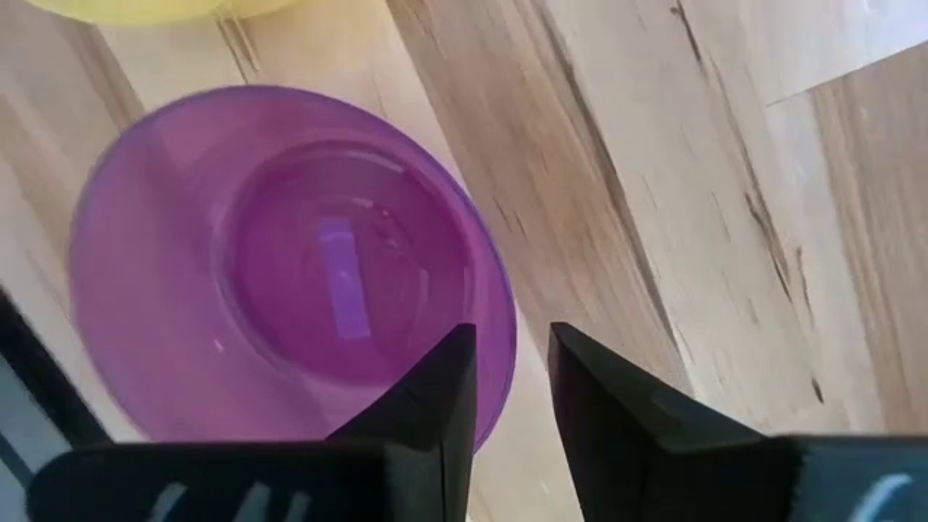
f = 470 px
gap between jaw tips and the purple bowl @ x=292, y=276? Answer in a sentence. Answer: The gap is 9.4 centimeters.
